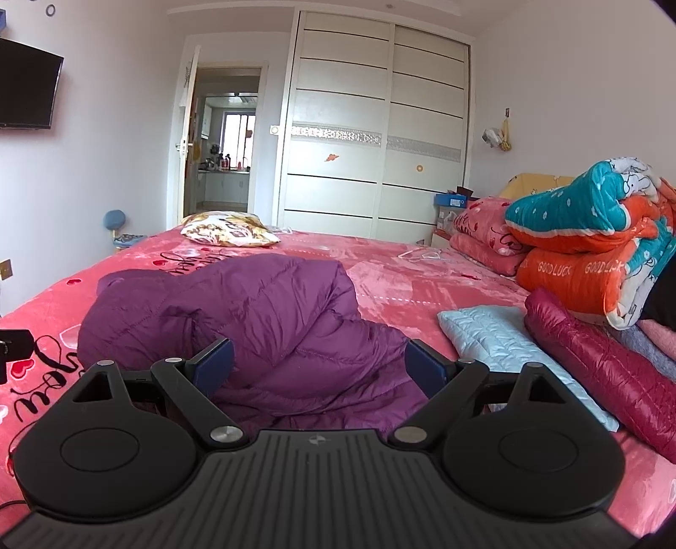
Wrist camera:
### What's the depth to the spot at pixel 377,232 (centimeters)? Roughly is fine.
about 257 centimeters

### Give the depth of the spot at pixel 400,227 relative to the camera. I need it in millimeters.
about 2557 millimeters

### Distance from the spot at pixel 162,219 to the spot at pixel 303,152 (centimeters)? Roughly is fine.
about 146 centimeters

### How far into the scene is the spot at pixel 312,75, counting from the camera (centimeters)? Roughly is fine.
about 217 centimeters

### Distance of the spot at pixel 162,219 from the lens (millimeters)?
about 2595 millimeters

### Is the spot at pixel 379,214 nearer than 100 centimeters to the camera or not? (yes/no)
no

